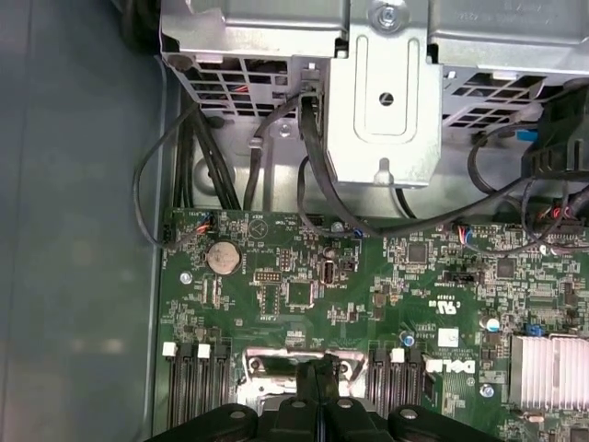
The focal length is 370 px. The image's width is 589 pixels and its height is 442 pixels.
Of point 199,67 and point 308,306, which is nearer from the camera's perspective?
point 199,67

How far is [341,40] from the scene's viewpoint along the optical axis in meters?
0.158

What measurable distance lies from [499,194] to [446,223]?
3.5 centimetres

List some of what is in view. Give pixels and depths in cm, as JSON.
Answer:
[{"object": "motherboard", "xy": [304, 276], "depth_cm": 23.4}]

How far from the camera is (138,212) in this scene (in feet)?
0.632

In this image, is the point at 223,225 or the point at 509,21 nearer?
the point at 509,21

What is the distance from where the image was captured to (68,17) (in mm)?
132

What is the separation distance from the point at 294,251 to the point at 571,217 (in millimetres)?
180

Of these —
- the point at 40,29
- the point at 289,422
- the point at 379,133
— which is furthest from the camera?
the point at 379,133

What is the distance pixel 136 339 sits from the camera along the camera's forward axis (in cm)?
20.7

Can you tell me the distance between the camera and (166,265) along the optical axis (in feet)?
0.764

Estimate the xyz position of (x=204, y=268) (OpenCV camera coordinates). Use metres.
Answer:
(-0.056, 0.027, 0.233)

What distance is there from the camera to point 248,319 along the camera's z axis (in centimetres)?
23.2

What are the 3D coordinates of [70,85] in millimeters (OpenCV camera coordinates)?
(-83, -53, 135)

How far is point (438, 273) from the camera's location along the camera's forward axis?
235 millimetres

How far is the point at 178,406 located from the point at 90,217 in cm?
13.9

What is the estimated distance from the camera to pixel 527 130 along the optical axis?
228mm

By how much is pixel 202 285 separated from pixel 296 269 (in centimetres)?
6.1
